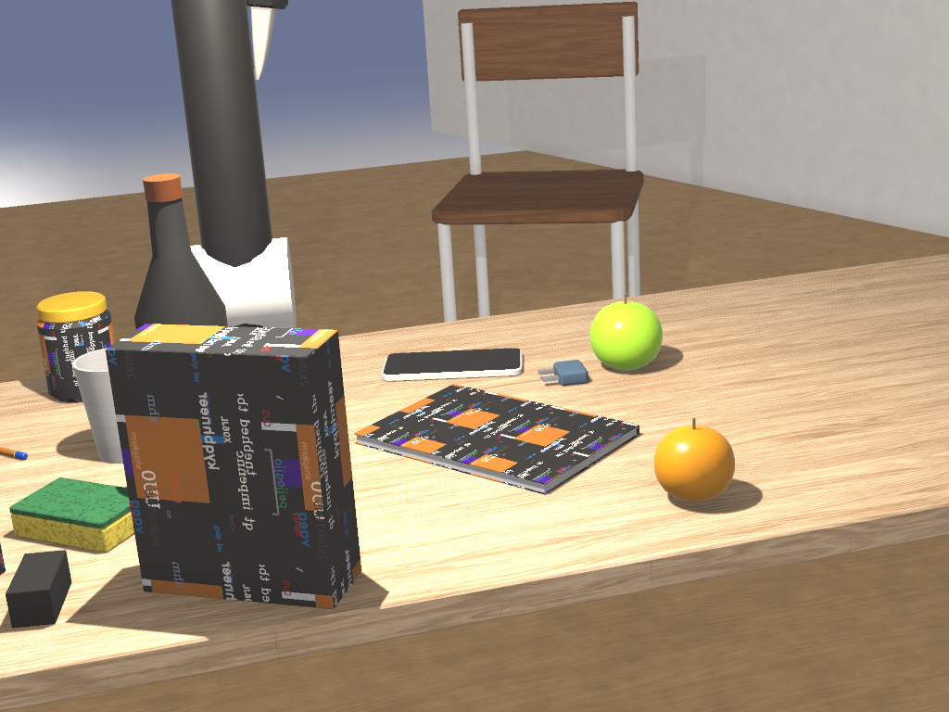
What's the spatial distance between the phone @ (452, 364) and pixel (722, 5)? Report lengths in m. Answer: 3.63
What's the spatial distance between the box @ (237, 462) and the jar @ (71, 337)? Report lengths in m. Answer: 0.53
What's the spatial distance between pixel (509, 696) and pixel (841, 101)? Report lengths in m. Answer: 3.02
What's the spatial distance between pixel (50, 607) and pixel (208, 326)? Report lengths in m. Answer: 0.24
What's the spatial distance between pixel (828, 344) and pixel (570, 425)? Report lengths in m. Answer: 0.38
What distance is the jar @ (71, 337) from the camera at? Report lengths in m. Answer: 1.46
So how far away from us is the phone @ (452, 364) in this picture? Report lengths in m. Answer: 1.51
